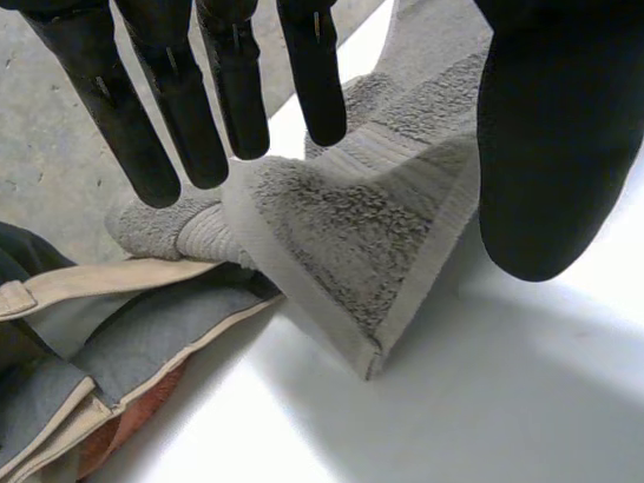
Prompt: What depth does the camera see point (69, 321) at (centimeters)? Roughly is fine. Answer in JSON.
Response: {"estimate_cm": 22}

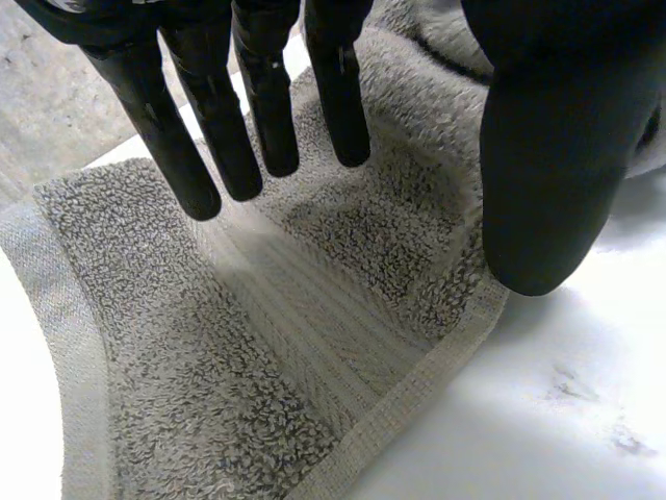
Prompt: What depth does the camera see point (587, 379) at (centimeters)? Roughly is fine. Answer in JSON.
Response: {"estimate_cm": 21}

